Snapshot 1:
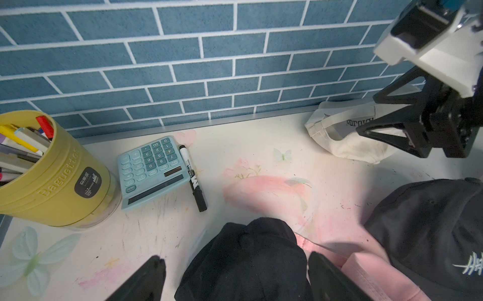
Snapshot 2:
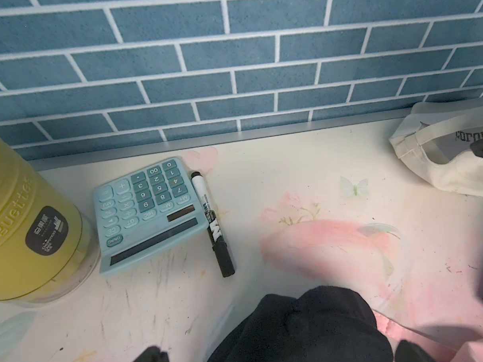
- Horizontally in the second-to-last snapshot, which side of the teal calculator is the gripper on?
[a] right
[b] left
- a
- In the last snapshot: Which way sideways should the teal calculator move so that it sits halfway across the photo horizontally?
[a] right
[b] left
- a
